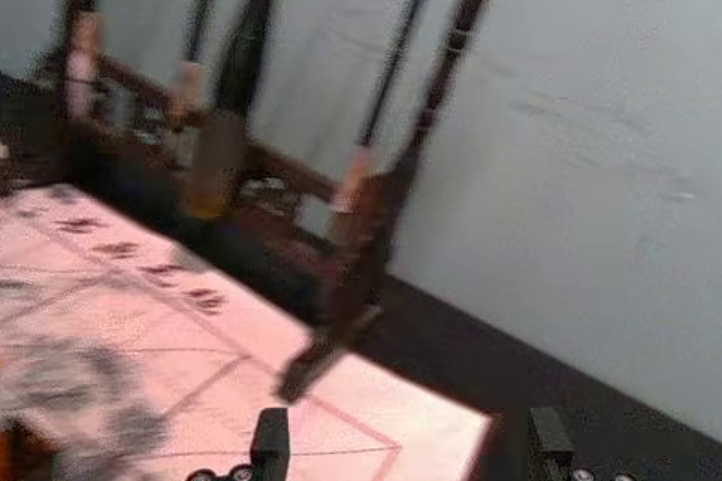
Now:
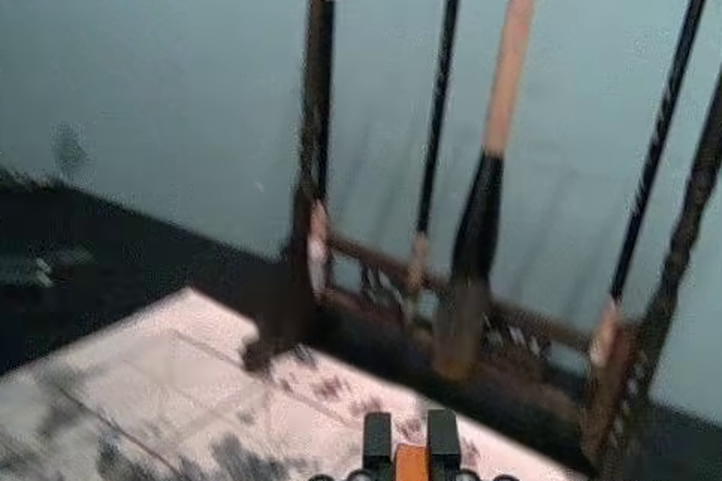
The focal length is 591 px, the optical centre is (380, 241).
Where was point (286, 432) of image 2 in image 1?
[9, 256]
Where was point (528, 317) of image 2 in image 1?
[283, 161]
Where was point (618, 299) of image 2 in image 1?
[368, 149]
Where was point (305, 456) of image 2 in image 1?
[24, 280]
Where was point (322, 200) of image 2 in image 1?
[90, 12]
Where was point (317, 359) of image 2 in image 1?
[78, 199]
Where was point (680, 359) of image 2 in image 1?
[443, 248]
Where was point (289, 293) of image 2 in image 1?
[46, 115]
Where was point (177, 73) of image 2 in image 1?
out of view
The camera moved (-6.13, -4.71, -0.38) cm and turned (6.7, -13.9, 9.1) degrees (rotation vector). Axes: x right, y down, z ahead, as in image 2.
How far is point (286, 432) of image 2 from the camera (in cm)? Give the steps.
Same point in image 1: (9, 256)
Lens distortion: small
Corrected for the turn = (9, 256) rotated by (-6.7, 13.9, -9.1) degrees = (193, 363)
Shift in x = 193 - 286 = -93 px
Pixels from centre = 193 - 380 = -187 px
Depth = (focal length · move right - pixels from centre · move ahead) / shift = (591 · (-6.13) - (-187) · (-0.38)) / (-93) = (-3622.83 - 71.06) / (-93) = -3693.89 / (-93) = 39.7 cm
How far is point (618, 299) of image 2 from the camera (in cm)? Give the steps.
Same point in image 1: (368, 149)
Lens distortion: small
Corrected for the turn = (368, 149) rotated by (-6.7, 13.9, -9.1) degrees = (503, 209)
Shift in x = 503 - 618 = -115 px
Pixels from centre = 503 - 380 = 123 px
Depth = (focal length · move right - pixels from centre · move ahead) / shift = (591 · (-6.13) - 123 · (-0.38)) / (-115) = (-3622.83 - (-46.74)) / (-115) = -3576.09 / (-115) = 31.1 cm
